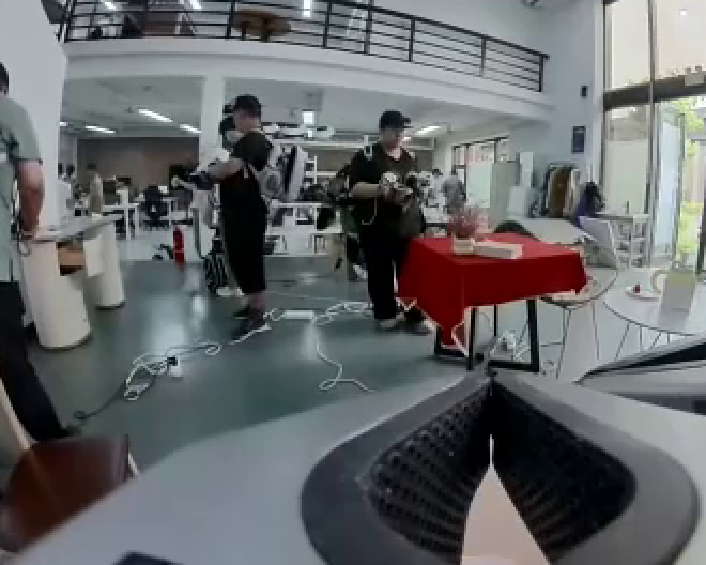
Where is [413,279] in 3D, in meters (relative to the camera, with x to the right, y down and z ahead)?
(0.333, -0.013, 1.826)

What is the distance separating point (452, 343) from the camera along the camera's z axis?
4.463ft

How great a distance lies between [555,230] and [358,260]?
2667mm

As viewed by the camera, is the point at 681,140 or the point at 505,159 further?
the point at 505,159

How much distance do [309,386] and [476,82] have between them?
4790 millimetres

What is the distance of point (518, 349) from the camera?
6.295 feet

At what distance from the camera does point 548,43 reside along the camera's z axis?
4.094m

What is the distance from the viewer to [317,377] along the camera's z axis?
6.364ft

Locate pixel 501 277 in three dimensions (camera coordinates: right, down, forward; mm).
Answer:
(638, -7, 1327)

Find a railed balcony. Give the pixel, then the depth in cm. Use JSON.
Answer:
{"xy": [292, 13], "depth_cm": 423.8}

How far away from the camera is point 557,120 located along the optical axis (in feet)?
14.103

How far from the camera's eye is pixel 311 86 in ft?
14.199

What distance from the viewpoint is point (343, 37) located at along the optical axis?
3914 millimetres

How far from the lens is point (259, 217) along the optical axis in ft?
7.618

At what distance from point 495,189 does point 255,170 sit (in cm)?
507.4

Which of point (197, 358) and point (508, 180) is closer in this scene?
point (197, 358)

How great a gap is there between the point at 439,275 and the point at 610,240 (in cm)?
345.6

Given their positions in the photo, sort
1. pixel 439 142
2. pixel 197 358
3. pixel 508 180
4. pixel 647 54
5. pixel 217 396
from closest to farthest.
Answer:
pixel 217 396 → pixel 197 358 → pixel 647 54 → pixel 508 180 → pixel 439 142
